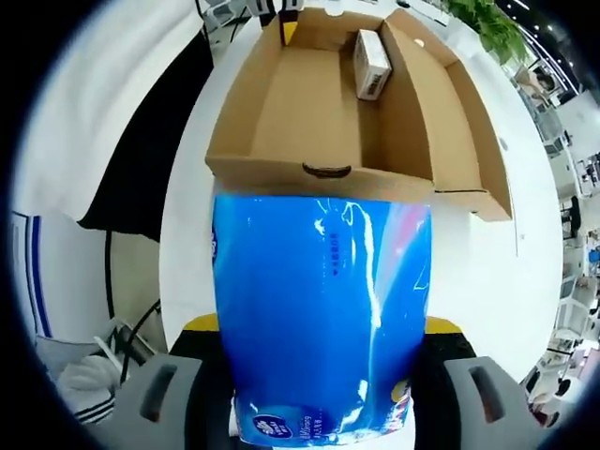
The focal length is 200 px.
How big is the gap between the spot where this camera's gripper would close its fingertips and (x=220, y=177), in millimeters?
122

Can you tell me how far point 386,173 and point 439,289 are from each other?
0.178 metres

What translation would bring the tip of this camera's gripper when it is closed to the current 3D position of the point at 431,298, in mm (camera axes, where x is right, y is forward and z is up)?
(128, 71, -28)

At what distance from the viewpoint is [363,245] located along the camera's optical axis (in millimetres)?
72

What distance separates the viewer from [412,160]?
143mm

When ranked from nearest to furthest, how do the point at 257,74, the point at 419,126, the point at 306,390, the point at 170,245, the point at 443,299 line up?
the point at 306,390
the point at 419,126
the point at 257,74
the point at 170,245
the point at 443,299

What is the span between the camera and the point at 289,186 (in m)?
0.140

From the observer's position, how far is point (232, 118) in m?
0.128

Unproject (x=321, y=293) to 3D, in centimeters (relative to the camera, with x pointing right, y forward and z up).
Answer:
(0.2, 6.8, -2.3)

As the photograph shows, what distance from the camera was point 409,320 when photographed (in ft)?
0.228

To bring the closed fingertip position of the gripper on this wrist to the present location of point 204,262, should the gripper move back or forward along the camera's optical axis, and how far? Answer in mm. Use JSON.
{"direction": "forward", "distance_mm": 53}

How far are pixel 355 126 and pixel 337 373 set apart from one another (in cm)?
24.0

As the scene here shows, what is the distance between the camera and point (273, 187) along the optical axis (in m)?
0.145

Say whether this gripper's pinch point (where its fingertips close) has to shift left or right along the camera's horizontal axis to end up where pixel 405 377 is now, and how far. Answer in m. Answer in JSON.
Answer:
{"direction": "right", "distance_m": 0.030}

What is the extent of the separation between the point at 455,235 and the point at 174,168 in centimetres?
36.5

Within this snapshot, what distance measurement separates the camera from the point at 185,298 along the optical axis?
0.172 meters

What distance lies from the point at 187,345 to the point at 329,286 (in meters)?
0.069

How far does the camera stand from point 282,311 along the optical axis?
0.066 m

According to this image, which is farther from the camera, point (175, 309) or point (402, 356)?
point (175, 309)

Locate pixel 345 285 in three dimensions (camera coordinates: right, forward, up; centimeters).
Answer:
(1.1, 6.9, -2.0)

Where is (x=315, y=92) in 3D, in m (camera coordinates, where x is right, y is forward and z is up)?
(0.000, 0.216, 0.180)

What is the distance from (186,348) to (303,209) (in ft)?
0.258

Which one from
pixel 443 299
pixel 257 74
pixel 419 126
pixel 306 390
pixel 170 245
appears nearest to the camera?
pixel 306 390

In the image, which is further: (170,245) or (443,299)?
(443,299)

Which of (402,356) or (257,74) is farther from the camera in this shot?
(257,74)

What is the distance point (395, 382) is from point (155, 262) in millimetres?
1299

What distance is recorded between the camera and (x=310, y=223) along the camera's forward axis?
0.234ft
